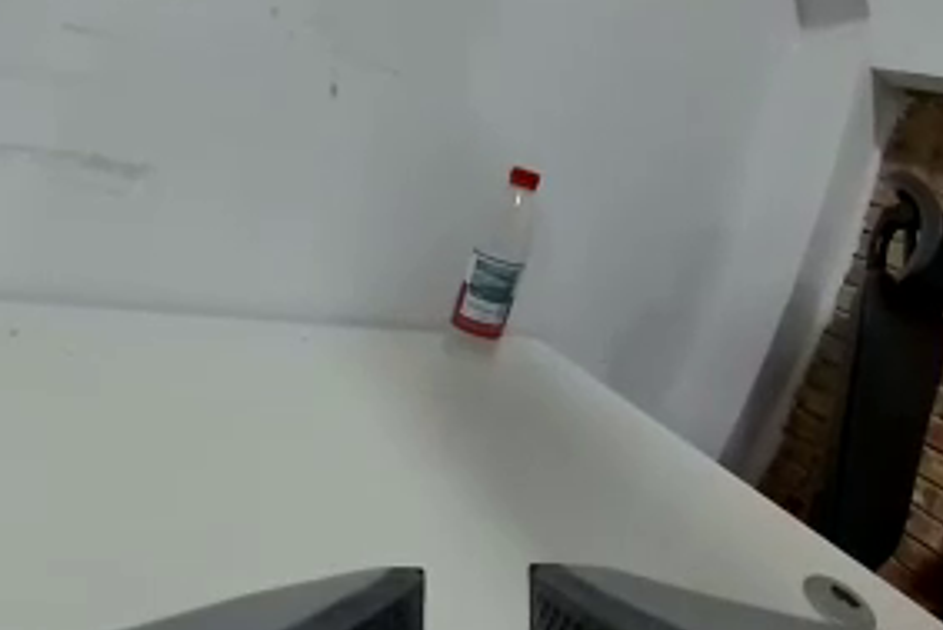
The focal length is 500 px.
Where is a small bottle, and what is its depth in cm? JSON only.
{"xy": [491, 278], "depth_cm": 56.3}
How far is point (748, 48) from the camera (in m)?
0.815
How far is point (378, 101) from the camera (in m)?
0.530
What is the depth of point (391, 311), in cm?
63.7
